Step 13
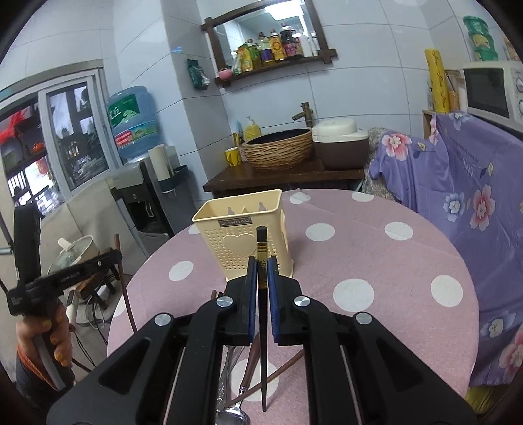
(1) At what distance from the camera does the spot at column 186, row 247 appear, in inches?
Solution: approximately 21.0 in
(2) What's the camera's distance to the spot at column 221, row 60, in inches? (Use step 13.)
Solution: approximately 40.7 in
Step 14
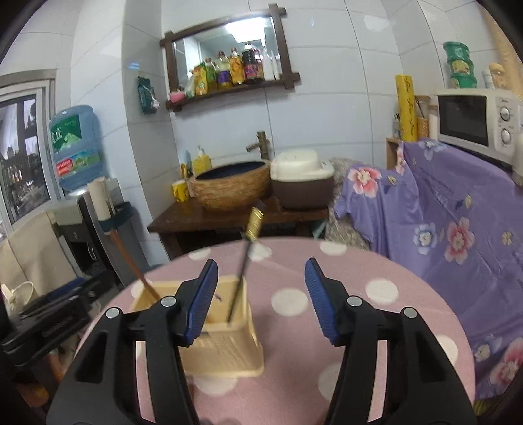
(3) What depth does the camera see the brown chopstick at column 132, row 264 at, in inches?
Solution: approximately 8.4 in
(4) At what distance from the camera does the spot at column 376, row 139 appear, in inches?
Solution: approximately 39.1 in
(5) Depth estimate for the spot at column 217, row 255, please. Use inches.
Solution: approximately 21.3 in
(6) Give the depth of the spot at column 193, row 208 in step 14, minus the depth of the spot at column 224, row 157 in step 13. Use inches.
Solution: -11.6 in
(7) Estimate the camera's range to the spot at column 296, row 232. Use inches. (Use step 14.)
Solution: approximately 31.1 in
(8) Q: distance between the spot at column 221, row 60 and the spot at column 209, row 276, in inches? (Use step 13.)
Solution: approximately 51.0 in
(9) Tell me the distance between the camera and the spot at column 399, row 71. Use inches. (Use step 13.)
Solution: approximately 29.1 in
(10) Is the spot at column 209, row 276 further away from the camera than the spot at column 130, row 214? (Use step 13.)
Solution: no
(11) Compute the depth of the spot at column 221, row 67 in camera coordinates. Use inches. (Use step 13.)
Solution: approximately 41.6 in
